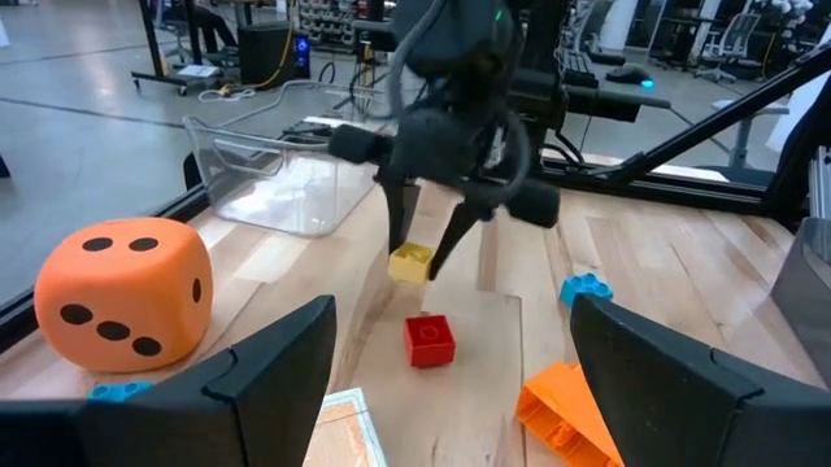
What's the offset between my fingertips and the small red brick, per axis of my own frame?
Options: left: 0.4 centimeters, down: 11.8 centimeters and forward: 16.3 centimeters | left: 0.4 centimeters, up: 11.8 centimeters and forward: 16.3 centimeters
left: 0.4 centimeters, down: 11.8 centimeters and forward: 16.3 centimeters
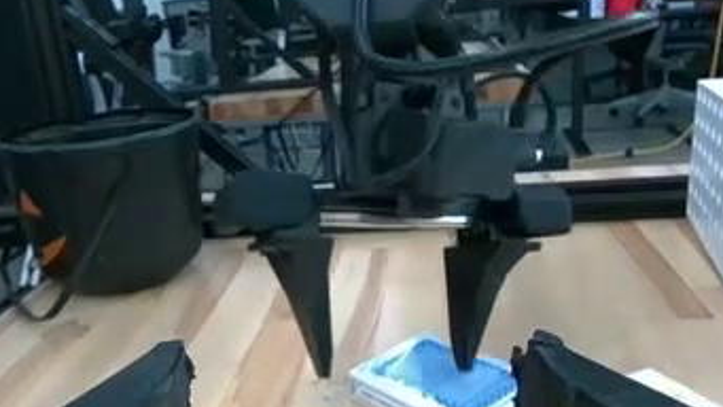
What's the offset between my fingertips and the card @ (442, 393), per axis of my own frame?
Options: right: 6.5 centimeters, up: 13.9 centimeters and forward: 22.4 centimeters | left: 6.5 centimeters, down: 13.9 centimeters and forward: 22.4 centimeters | right: 6.5 centimeters, down: 13.9 centimeters and forward: 22.4 centimeters | left: 6.5 centimeters, up: 13.9 centimeters and forward: 22.4 centimeters
right: 6.5 centimeters, down: 13.9 centimeters and forward: 22.4 centimeters
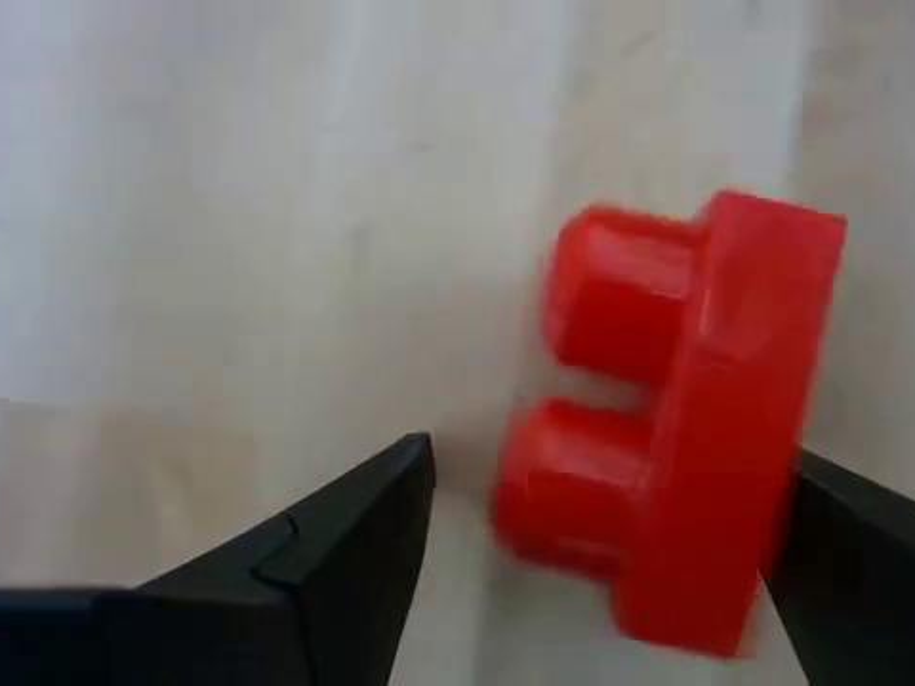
What's the offset between my fingertips and the red brick @ (692, 429), per axis of my own frame?
Options: right: 1.0 centimeters, up: 2.0 centimeters and back: 2.9 centimeters | right: 1.0 centimeters, down: 2.0 centimeters and back: 2.9 centimeters
right: 1.0 centimeters, up: 2.0 centimeters and back: 2.9 centimeters
